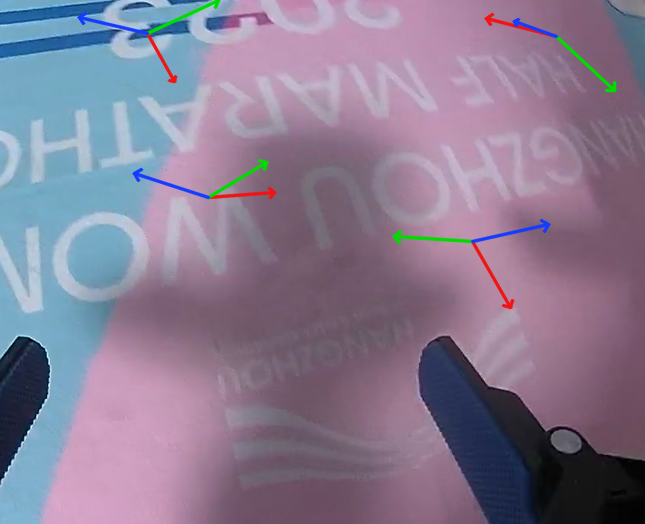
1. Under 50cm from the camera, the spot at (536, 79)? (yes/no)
Yes.
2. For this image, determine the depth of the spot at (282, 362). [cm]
Approximately 21.1cm.
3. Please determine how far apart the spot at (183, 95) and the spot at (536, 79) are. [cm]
Approximately 27.7cm.
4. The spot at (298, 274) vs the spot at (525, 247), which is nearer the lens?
The spot at (298, 274).
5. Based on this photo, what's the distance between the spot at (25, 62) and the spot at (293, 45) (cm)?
Approximately 18.3cm.
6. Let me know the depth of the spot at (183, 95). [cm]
Approximately 25.3cm.
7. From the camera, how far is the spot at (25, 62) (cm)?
Approximately 23.9cm.
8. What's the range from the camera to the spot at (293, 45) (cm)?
Approximately 28.6cm.
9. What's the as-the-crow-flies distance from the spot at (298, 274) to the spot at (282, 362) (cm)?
Approximately 4.4cm.
